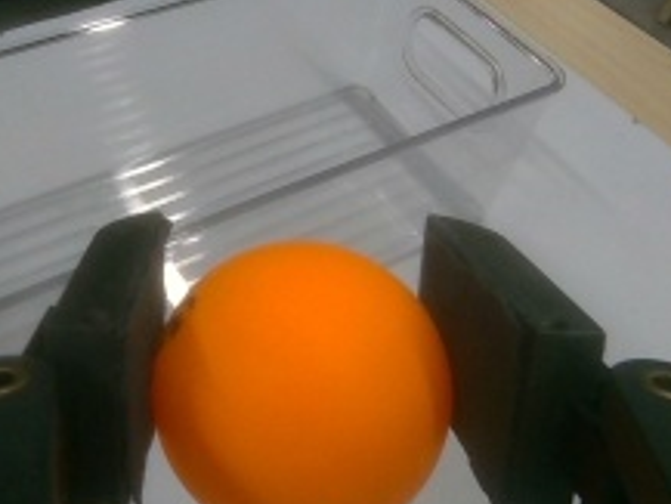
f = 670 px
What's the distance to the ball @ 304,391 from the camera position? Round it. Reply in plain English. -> About 8 cm from the camera.
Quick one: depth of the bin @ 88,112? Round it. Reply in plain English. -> That's 24 cm.
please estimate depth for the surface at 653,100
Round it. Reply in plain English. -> I'd say 38 cm.
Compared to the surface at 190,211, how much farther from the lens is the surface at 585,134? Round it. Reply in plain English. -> Estimated 7 cm.
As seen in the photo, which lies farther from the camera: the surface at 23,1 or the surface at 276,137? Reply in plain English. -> The surface at 23,1 is more distant.
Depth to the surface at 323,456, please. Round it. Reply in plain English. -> Maybe 8 cm.
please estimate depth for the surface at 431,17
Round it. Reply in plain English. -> Estimated at 27 cm.
